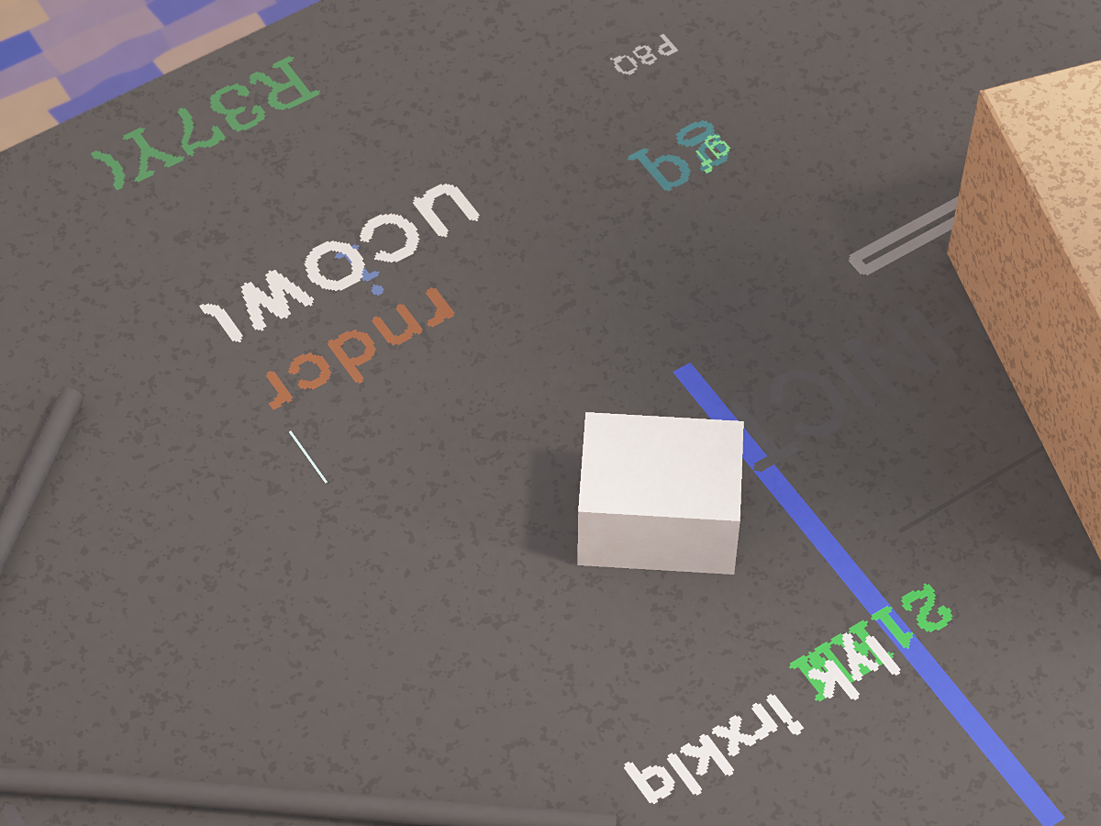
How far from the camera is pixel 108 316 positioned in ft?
2.34

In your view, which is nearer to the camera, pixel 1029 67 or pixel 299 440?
pixel 299 440

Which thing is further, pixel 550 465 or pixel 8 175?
pixel 8 175

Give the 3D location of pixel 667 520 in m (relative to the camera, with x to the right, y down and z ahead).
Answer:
(0.028, 0.026, 0.652)

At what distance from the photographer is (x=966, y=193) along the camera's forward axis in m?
0.70

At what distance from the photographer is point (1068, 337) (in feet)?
2.15

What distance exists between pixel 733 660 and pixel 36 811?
0.552 ft

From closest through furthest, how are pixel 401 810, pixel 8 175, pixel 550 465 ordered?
pixel 401 810
pixel 550 465
pixel 8 175

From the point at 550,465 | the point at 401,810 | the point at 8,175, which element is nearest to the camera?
the point at 401,810

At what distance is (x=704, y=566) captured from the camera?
66.8cm

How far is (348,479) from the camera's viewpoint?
68.6 centimetres

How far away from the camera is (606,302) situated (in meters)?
0.72

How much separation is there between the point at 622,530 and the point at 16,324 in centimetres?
17.4

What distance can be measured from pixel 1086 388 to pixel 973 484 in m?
0.05

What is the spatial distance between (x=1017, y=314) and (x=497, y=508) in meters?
0.14

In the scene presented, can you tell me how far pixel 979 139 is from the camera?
0.68 meters

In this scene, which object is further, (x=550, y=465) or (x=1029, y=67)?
(x=1029, y=67)

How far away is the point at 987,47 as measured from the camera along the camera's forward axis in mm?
765

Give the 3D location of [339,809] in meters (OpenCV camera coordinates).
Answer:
(-0.048, 0.091, 0.630)

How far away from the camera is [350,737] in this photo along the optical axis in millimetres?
646

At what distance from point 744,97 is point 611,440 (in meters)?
0.14

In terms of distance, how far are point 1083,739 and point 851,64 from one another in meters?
0.21

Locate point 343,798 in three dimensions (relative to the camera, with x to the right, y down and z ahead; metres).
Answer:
(-0.048, 0.089, 0.631)
